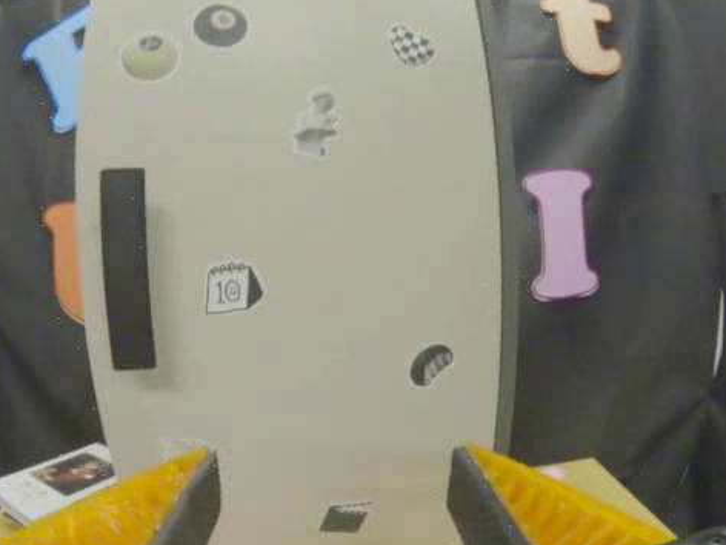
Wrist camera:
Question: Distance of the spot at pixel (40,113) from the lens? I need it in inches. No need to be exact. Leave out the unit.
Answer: 37

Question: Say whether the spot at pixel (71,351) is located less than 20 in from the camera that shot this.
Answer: Nope

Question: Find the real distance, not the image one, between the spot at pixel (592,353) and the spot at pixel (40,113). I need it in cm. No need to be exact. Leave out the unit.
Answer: 139

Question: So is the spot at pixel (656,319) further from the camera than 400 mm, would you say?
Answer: Yep

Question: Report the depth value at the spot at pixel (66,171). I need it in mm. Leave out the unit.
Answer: 948

